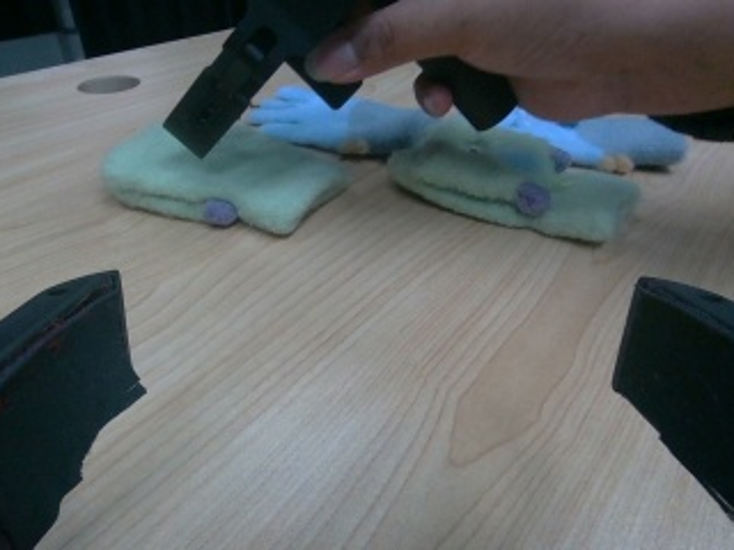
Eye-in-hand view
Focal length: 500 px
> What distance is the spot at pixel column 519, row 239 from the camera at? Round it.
Approximately 24 centimetres
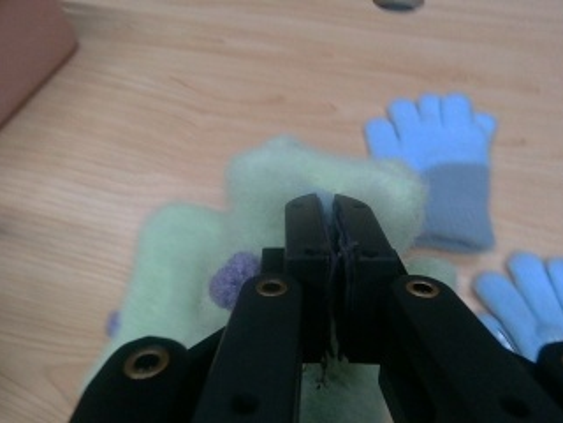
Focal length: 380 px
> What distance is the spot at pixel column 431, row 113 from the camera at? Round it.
Approximately 27 centimetres
